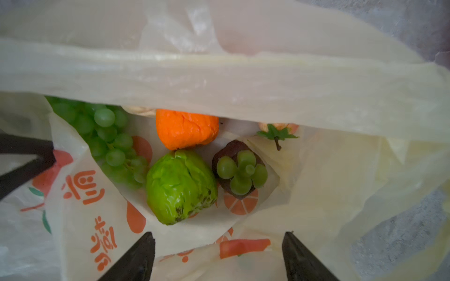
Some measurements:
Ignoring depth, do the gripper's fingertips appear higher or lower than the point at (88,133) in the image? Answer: The gripper's fingertips are lower in the image.
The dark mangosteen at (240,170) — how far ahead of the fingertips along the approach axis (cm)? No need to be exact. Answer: Close to 7 cm.
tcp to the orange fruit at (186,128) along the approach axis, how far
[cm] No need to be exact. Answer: 8 cm in the pointing direction.
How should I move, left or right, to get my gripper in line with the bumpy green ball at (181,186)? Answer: Hmm, left.
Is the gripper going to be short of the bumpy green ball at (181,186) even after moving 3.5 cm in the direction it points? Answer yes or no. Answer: Yes.
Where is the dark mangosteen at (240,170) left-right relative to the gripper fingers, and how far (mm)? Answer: Best guess: 20 mm to the right.
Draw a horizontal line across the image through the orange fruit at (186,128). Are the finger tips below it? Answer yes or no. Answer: Yes.
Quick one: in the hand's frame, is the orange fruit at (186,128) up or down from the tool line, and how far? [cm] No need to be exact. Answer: Shift 4 cm up.
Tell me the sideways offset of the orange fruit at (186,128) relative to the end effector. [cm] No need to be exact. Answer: Estimate: 3 cm to the left.
